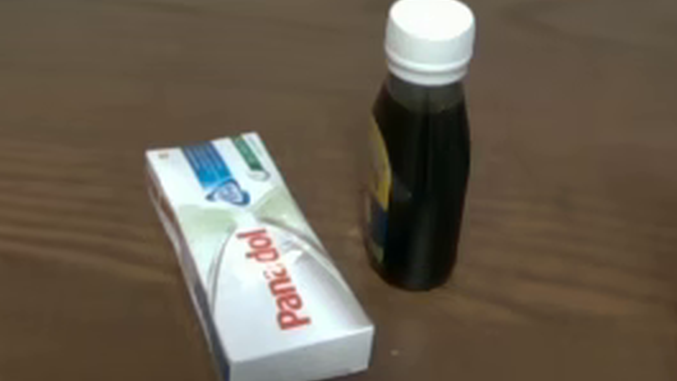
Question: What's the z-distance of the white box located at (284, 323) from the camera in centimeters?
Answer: 27.4 cm

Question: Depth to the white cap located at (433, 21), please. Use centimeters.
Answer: 27.6 cm

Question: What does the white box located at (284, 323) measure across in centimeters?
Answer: 4.9 cm

